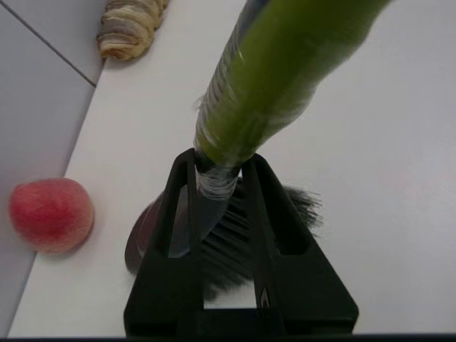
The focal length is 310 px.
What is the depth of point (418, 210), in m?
0.238
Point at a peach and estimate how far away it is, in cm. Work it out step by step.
Location: (50, 214)
Endpoints: (45, 179), (60, 253)
Size in pixels = sqrt((60 - 45)^2 + (253 - 179)^2) = 76 px
Actual size ≈ 7.2 cm
Distance from the camera = focal length * actual size / size in pixels = 310 * 7.2 / 76 = 29.4 cm
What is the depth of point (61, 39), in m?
0.328
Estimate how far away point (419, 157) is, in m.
0.248
